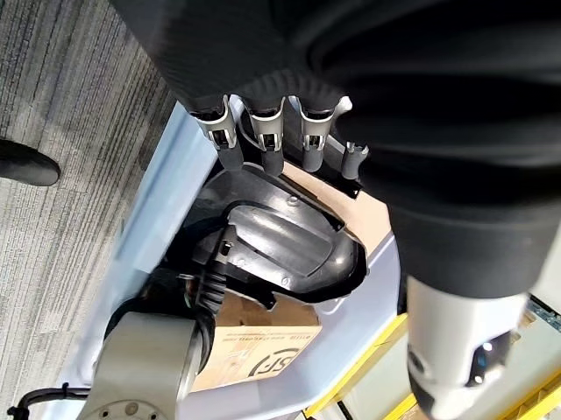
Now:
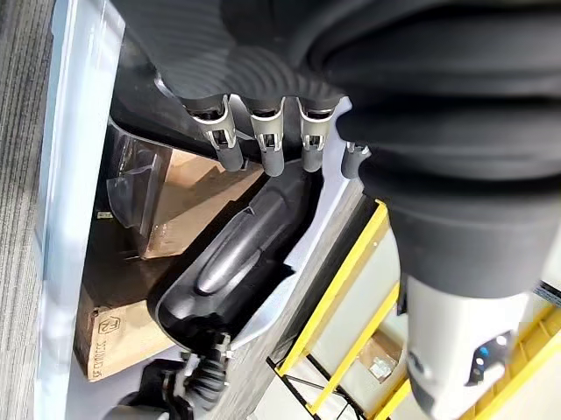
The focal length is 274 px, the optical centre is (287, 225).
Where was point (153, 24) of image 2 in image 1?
on the gripper
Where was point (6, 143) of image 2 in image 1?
[113, 140]
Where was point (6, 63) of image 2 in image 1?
[127, 70]
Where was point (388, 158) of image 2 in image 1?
on the gripper
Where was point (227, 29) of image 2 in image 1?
on the gripper
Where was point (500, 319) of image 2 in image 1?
on the gripper
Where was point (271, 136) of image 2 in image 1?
on the gripper
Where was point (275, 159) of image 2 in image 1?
on the gripper
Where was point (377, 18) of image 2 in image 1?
on the gripper
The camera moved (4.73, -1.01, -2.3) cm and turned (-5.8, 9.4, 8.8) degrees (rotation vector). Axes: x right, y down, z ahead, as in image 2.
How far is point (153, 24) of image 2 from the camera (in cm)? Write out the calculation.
Match in image 1: it moves with the camera, so can't triangulate
Depth ≈ 6.5 cm
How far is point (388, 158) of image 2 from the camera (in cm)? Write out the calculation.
Match in image 1: it moves with the camera, so can't triangulate
Depth ≈ 6.1 cm
